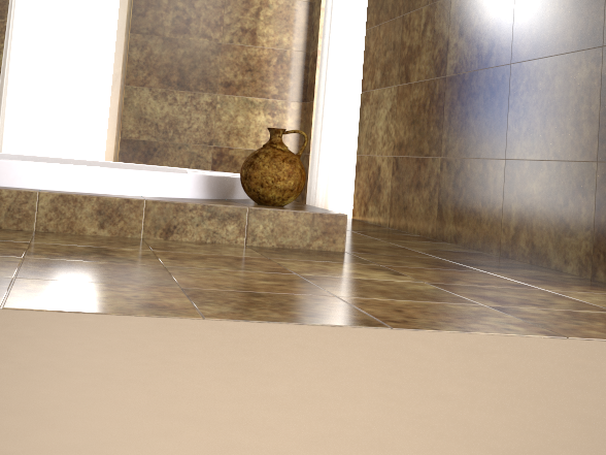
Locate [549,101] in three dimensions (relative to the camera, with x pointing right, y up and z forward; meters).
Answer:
(0.84, 0.43, 3.08)

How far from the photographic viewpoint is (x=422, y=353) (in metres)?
1.43

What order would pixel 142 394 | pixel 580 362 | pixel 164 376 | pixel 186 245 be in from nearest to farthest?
pixel 142 394 → pixel 164 376 → pixel 580 362 → pixel 186 245

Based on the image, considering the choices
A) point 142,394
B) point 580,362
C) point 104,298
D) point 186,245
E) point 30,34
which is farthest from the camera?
point 30,34

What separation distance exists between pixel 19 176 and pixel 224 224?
2.24 feet

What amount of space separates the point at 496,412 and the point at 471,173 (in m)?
2.60

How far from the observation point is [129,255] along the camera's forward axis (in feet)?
7.66

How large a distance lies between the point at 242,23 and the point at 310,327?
15.7 feet

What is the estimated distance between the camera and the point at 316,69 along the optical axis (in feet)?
19.7

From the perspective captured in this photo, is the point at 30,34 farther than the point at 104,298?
Yes

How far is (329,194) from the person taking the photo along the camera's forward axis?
5381 mm

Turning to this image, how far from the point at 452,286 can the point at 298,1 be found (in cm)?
420

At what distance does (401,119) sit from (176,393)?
138 inches

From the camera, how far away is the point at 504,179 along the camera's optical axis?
338 cm

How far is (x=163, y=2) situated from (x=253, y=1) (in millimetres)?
629

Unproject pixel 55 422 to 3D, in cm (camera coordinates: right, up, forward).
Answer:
(-24, -19, 90)

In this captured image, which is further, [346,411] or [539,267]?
[539,267]

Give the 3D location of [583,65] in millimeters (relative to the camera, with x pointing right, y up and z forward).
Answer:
(896, 520, 2883)

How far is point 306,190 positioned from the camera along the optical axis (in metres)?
6.07

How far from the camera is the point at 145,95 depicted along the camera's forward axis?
19.4 feet

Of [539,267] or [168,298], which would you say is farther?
[539,267]

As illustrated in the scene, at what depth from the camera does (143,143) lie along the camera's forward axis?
19.5 feet

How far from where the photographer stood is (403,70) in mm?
4420
